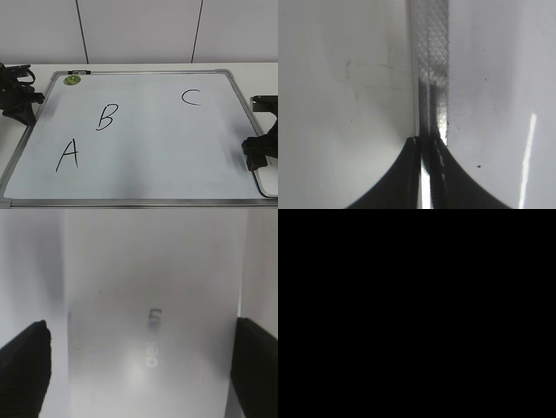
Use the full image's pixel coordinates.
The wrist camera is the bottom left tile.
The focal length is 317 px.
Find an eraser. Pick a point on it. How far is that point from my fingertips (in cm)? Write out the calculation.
Where the fingertips would meet: pixel (140, 341), depth ≈ 12.1 cm
Eraser: pixel (155, 294), depth ≈ 11.3 cm
Ahead = object depth − fingertip depth = 11.3 − 12.1 = -0.8 cm
Right of the fingertips ≈ 0.5 cm
Down from the fingertips ≈ -1.8 cm
Total distance = √(ahead² + right² + down²) = √((-0.8)² + 0.5² + (-1.8)²) = 2.0 cm
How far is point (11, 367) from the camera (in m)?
0.09
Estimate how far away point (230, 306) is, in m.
0.12
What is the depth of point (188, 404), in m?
0.13
